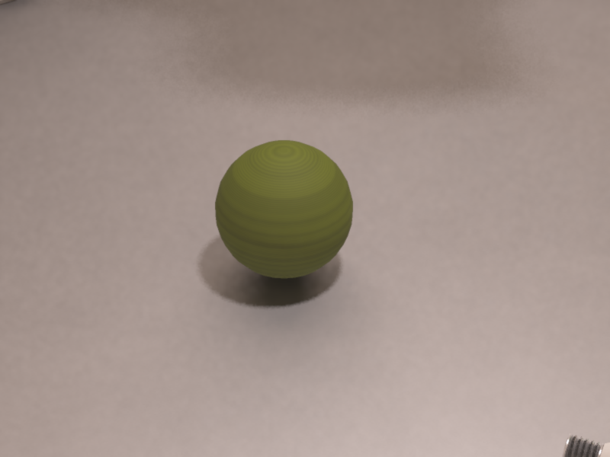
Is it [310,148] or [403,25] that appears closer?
[310,148]

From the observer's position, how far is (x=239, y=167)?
1.606ft

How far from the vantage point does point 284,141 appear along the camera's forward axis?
498mm

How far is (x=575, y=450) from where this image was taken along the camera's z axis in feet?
1.350

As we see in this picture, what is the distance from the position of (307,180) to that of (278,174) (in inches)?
0.45

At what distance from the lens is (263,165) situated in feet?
1.583

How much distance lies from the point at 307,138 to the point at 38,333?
183mm

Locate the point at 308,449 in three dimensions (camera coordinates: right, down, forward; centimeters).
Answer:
(0.1, 7.8, 43.3)

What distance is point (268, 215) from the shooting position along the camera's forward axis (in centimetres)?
47.6

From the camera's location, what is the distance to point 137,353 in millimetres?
474

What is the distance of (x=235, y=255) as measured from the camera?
0.495 meters

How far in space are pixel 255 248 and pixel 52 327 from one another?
86mm

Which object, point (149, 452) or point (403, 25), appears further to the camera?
point (403, 25)

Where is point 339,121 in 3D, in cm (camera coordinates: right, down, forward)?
(1.7, -5.4, 61.8)

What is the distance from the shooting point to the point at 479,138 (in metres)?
0.605

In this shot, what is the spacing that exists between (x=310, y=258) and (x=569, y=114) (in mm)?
204

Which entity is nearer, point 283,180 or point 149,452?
point 149,452

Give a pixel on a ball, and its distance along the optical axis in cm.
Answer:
[284,209], 47.5 cm
